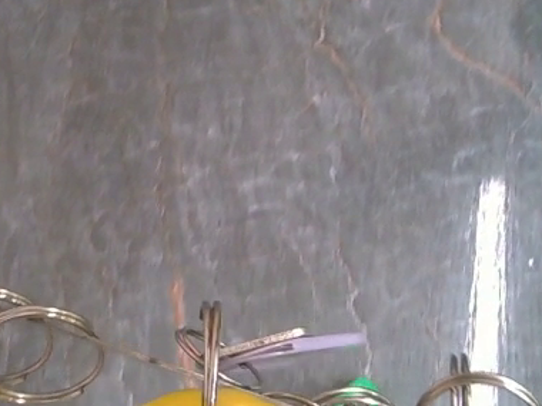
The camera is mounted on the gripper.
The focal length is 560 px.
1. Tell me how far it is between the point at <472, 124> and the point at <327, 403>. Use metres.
Approx. 0.163 metres
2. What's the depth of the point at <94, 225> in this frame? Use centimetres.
Approx. 27.9 centimetres
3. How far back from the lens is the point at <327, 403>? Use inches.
Approx. 10.0 inches
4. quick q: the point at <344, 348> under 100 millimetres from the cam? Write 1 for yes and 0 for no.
0
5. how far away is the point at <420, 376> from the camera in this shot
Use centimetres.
Approx. 26.5 centimetres
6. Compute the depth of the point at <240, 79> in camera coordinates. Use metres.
Approx. 0.312 metres
